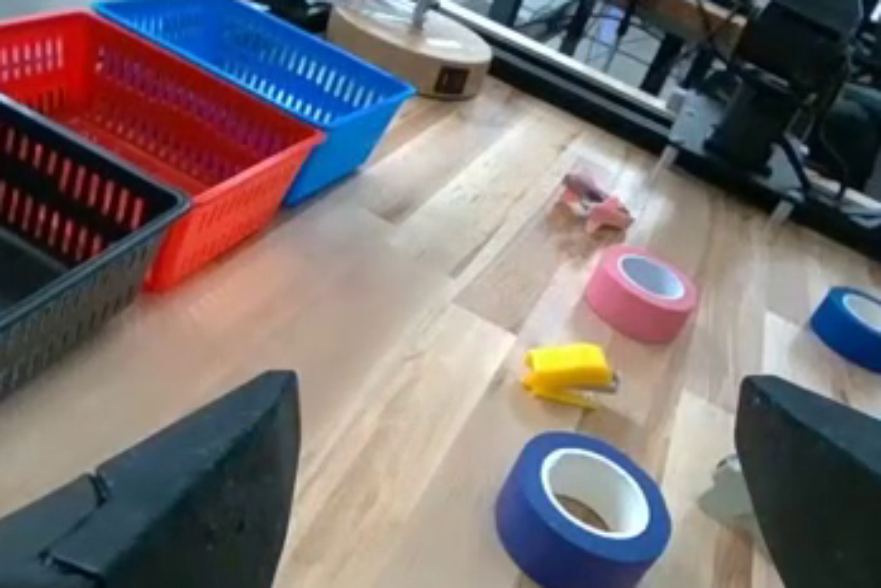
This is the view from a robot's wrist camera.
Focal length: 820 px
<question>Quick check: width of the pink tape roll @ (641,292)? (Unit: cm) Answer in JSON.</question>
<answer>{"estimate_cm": 5.8}</answer>
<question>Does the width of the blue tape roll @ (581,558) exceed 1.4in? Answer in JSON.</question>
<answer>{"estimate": true}</answer>
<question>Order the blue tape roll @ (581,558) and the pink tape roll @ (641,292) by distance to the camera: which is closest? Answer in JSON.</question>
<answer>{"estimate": "blue tape roll"}</answer>
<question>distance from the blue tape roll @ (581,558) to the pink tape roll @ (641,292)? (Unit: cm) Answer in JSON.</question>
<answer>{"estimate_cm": 20.4}</answer>
